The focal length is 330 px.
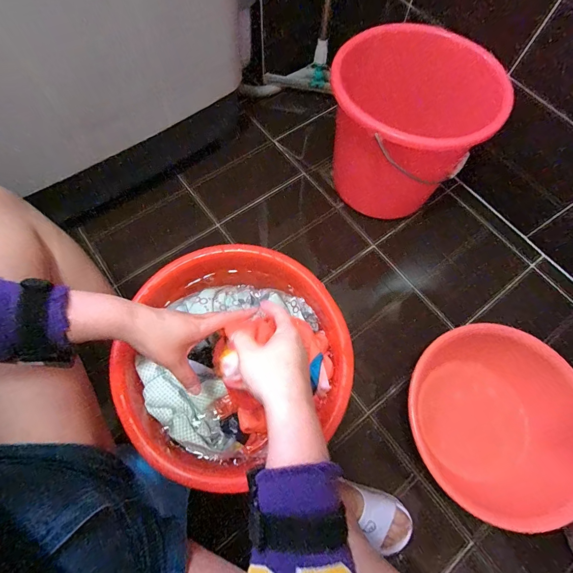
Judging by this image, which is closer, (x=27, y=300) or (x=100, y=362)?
(x=27, y=300)

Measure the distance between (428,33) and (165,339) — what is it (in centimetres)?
80.4

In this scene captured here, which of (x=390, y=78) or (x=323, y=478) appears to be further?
(x=390, y=78)

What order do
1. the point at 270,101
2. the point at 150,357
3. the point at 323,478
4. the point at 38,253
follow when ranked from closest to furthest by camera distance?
the point at 323,478
the point at 150,357
the point at 38,253
the point at 270,101

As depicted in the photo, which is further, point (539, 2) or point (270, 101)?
point (270, 101)

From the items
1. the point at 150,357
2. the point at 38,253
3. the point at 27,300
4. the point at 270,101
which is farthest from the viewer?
the point at 270,101

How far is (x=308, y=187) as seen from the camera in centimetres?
95.3

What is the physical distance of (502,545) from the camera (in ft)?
2.310

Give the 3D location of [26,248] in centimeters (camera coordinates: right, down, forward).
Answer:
(-32.7, -4.7, 41.4)

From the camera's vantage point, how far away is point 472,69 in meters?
0.677

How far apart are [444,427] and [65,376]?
75.9cm

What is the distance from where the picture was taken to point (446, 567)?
637 millimetres

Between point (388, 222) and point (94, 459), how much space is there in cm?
83.5

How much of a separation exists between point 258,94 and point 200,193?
40.0 centimetres

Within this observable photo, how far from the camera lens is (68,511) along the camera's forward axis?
12.57 inches

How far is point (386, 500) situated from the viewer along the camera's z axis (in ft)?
2.131

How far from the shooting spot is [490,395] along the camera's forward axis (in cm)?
72.9

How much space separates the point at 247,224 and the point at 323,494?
79.9 cm

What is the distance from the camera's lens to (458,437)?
29.26 inches

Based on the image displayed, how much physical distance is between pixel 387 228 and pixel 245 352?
72.7 cm

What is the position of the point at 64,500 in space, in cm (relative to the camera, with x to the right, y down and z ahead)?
(-22.0, 21.2, 32.7)

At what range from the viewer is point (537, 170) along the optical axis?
2.756 feet

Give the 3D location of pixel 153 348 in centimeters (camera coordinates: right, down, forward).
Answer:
(-14.9, 6.9, 36.9)
